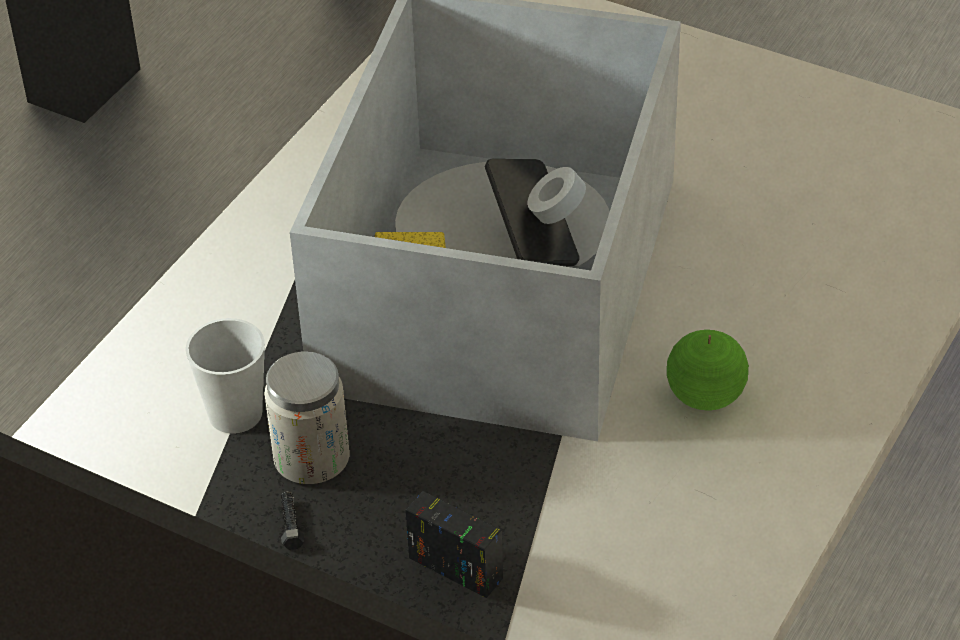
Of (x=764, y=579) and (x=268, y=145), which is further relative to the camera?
(x=268, y=145)

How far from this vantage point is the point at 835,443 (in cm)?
220.1

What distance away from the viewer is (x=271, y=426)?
214.1cm

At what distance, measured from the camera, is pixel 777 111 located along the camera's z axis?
2.565 metres

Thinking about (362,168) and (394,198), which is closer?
(362,168)

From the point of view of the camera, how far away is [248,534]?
2136mm

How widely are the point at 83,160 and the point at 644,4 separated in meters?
1.057

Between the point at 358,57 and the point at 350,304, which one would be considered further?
the point at 358,57

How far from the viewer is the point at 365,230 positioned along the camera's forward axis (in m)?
2.346

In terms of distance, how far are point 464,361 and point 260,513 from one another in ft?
0.806

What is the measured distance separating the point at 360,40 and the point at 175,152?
16.85 inches

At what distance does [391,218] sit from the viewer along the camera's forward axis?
244.6cm

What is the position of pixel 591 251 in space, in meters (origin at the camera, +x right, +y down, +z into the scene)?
(0.115, -0.071, 2.305)

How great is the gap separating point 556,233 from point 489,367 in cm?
19.4

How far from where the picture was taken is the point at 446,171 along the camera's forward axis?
7.960ft

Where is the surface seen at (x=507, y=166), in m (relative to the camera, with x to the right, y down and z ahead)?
(0.029, -0.160, 2.333)

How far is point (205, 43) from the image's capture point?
4029mm
